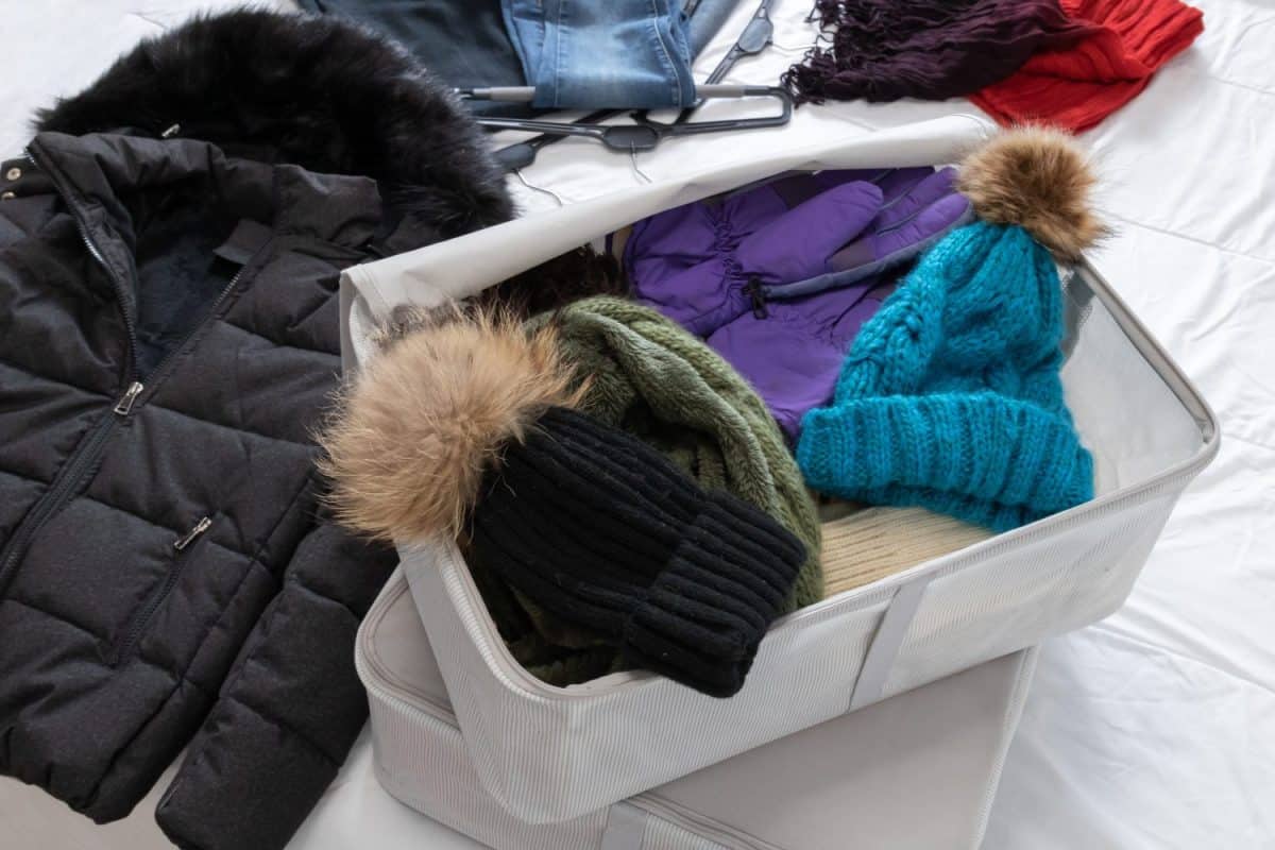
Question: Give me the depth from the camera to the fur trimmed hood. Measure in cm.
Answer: 116.6 cm

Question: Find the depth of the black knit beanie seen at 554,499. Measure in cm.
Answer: 78.8 cm

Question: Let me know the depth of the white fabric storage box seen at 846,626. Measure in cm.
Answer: 81.8 cm

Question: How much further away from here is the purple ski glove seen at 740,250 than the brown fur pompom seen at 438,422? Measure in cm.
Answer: 29.2 cm

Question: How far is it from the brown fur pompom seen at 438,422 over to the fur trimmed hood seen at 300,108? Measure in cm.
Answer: 49.7 cm

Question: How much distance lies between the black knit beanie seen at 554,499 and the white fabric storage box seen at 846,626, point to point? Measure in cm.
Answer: 18.7 cm

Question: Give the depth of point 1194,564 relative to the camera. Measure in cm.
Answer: 104.3 cm

